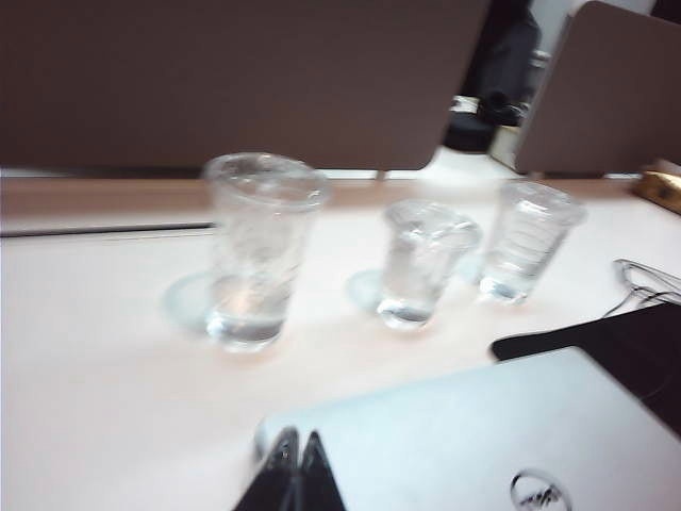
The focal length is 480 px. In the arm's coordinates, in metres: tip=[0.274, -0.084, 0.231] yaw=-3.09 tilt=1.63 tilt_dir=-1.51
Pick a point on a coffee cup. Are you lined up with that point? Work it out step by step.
Coffee cup: pixel (425, 261)
Where the gripper would land, going straight down: below the image
Error right in the image ≈ 0.094 m
Error up in the image ≈ 0.334 m
Image right, in the arm's axes = (cos(yaw), sin(yaw)) = (cos(-3.09), sin(-3.09)) = (-0.999, -0.052)
Image up, in the arm's axes = (-sin(yaw), cos(yaw)) = (0.052, -0.999)
Move = error right · image right + error up · image up = 0.094 · (-0.999, -0.052) + 0.334 · (0.052, -0.999) = (-0.077, -0.339) m
Target = tip + move = (0.274, -0.084) + (-0.077, -0.339) = (0.197, -0.423) m
Distance to move = √((-0.077)² + (-0.339)²) = 0.348 m
Lined up (within 0.02 m)? 0.348 ≥ 0.02, so no
